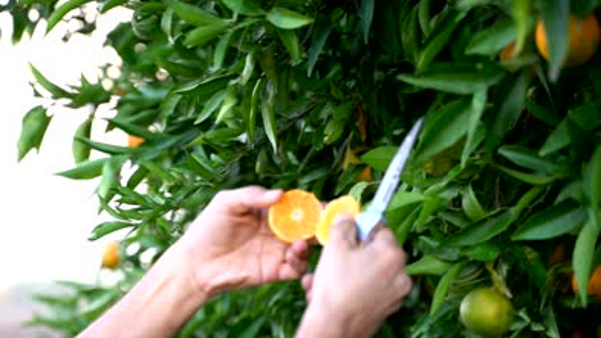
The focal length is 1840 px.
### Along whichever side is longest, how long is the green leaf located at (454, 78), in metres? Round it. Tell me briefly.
Maybe 0.1 m.

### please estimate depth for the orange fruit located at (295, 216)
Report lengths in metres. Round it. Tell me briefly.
The camera is 2.0 m from the orange fruit located at (295, 216).

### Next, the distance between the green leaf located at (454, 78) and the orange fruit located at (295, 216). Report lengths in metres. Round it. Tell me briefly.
Best guess: 0.4 m.

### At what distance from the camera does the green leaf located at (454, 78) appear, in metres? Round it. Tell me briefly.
Looks like 1.7 m.

